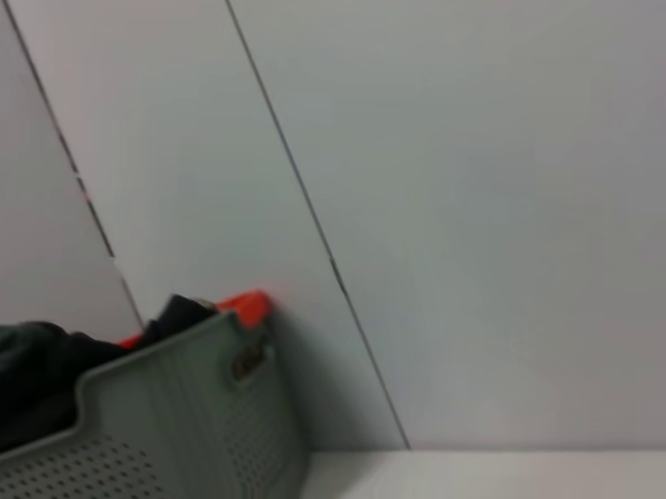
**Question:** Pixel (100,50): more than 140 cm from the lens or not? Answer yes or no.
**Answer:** No.

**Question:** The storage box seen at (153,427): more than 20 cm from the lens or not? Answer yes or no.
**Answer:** Yes.

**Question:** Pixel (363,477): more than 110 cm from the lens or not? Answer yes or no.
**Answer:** No.

